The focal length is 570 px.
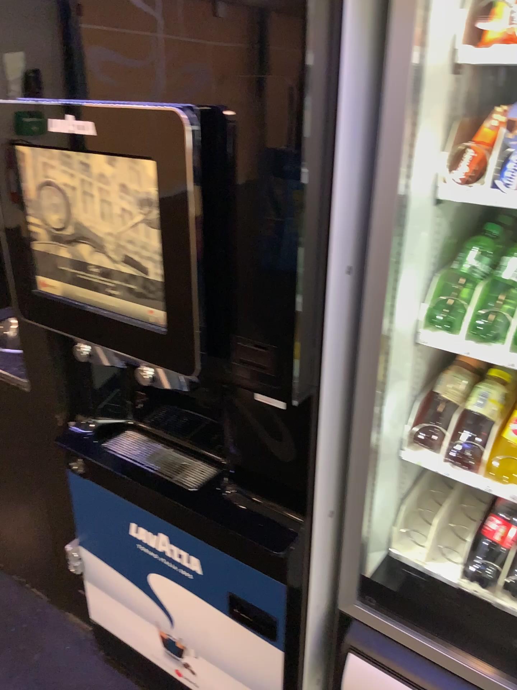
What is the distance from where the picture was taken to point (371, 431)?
1062 millimetres

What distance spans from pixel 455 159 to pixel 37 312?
821 mm

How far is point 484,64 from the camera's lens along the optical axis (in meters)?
0.76

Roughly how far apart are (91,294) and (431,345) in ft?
2.11

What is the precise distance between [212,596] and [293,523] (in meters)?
0.31

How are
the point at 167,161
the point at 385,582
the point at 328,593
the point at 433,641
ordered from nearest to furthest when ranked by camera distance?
the point at 167,161, the point at 433,641, the point at 328,593, the point at 385,582

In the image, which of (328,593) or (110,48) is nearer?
(110,48)

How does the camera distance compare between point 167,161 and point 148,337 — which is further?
point 148,337

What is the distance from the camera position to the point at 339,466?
111cm

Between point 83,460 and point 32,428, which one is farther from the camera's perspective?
point 32,428

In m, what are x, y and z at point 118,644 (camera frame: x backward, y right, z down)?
(-1.69, -0.41, 0.90)

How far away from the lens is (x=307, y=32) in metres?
0.72

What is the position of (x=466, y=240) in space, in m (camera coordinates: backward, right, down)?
(-1.12, 0.40, -0.19)

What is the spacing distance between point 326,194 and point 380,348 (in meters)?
0.32

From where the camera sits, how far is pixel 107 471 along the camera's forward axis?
1.26 m

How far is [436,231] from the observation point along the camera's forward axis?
1043 mm

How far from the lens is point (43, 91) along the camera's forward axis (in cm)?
94

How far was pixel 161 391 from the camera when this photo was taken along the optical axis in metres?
1.13

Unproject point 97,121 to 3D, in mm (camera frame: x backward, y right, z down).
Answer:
(-909, -254, -342)

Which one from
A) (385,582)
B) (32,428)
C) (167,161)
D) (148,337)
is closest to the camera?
(167,161)

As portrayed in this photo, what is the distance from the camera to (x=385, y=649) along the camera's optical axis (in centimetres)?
117

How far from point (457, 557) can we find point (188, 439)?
0.68m

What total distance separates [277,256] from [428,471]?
707 mm
